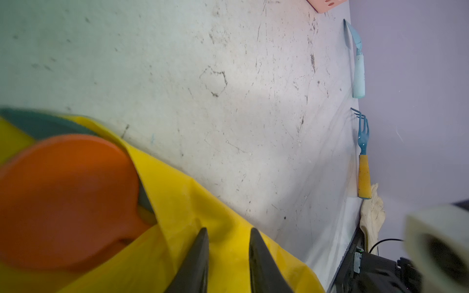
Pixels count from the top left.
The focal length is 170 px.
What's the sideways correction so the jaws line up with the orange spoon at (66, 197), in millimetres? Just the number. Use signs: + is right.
-59
